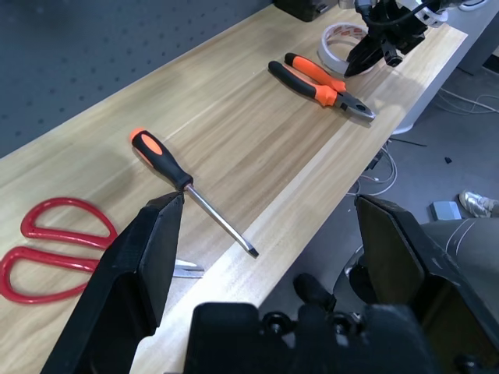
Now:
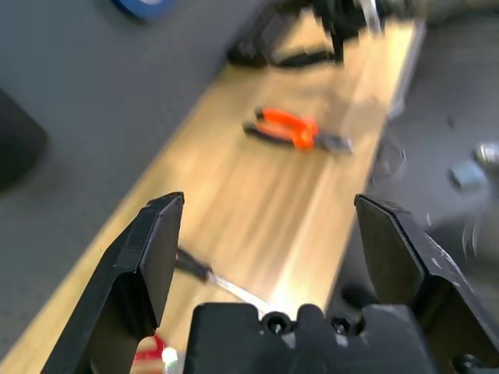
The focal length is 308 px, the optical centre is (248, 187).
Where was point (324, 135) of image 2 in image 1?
[349, 100]
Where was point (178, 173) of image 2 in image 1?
[188, 84]
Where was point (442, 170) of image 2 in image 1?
[425, 201]
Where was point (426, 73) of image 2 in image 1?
[442, 110]
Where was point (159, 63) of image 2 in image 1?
out of view
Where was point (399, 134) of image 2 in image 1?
[398, 155]
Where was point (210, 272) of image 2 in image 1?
[190, 185]
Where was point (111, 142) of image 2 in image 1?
[130, 14]
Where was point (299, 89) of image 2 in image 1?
[337, 51]
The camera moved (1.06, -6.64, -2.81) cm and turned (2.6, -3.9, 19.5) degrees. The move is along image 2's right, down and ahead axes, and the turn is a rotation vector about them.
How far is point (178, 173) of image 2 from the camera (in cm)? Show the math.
Match in image 1: (188, 84)
Lens distortion: small
Corrected for the turn = (188, 84) rotated by (-2.6, 3.9, -19.5) degrees = (182, 122)
Parallax in y = 122 - 173 = -51 px
Pixels from centre = 122 - 187 = -65 px
Depth = (focal length * move down - pixels from centre * move ahead) / parallax = (308 * (-6.64) - (-65) * (-2.81)) / (-51) = (-2045.12 - 182.65) / (-51) = -2227.77 / (-51) = 43.7 cm
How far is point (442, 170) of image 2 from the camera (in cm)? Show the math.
Match in image 1: (425, 201)
Lens distortion: small
Corrected for the turn = (425, 201) rotated by (-2.6, 3.9, -19.5) degrees = (450, 150)
Parallax in y = 150 - 170 = -20 px
Pixels from centre = 150 - 187 = -37 px
Depth = (focal length * move down - pixels from centre * move ahead) / parallax = (308 * (-6.64) - (-37) * (-2.81)) / (-20) = (-2045.12 - 103.97) / (-20) = -2149.09 / (-20) = 107.5 cm
